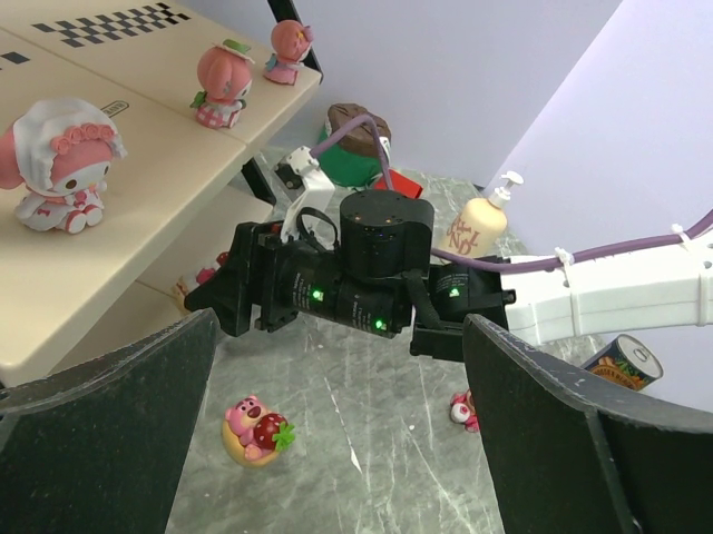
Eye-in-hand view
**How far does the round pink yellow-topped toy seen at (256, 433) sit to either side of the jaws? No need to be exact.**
That's 8 centimetres left.

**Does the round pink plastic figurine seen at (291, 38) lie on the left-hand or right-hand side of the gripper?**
I'm going with left.

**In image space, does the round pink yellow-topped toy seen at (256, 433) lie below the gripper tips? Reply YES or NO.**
YES.

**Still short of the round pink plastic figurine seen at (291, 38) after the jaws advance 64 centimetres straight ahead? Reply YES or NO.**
NO

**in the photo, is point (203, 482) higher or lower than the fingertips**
In the photo, point (203, 482) appears lower than the fingertips.

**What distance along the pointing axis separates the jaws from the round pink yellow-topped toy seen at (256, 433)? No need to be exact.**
That'd be 5 centimetres.

